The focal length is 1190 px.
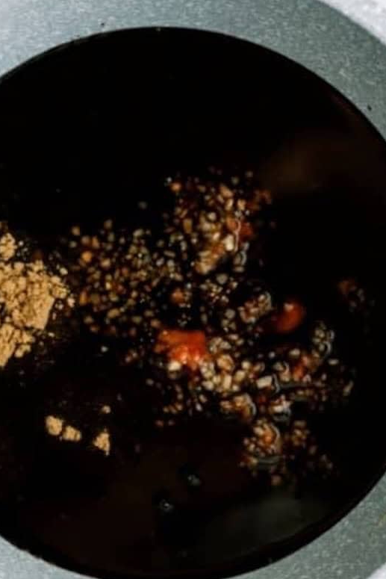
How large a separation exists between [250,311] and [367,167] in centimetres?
11

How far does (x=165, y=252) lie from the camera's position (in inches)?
26.3

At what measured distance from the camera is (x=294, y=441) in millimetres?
676

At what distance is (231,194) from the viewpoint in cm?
68

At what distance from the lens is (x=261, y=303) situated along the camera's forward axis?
26.4 inches

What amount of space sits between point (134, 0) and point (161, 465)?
0.84 feet

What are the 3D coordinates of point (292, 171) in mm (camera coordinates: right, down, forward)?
(57, -67, 685)

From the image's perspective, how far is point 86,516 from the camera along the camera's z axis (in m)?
0.67

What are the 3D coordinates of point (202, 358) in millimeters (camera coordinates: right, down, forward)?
(5, 39, 662)

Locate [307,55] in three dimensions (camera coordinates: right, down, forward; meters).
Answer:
(0.06, -0.13, 0.65)

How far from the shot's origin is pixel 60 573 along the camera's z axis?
656 mm

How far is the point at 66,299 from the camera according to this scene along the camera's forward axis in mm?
665

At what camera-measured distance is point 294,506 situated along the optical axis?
68 cm

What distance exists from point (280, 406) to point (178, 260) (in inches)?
4.0

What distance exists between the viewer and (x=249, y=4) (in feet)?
2.02
